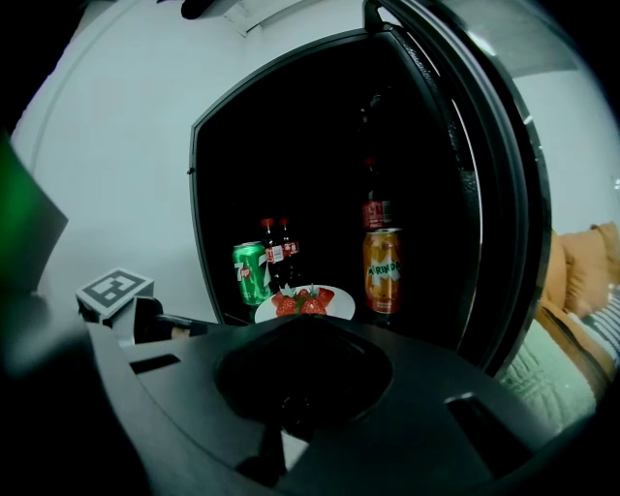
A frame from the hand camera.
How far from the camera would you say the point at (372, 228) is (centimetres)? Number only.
23.6

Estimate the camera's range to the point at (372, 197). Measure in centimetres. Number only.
23.9

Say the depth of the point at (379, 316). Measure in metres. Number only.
0.186

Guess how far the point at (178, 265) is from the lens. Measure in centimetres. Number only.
38.3

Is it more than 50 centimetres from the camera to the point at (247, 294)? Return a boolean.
False

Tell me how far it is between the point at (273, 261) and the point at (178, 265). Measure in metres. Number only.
0.366

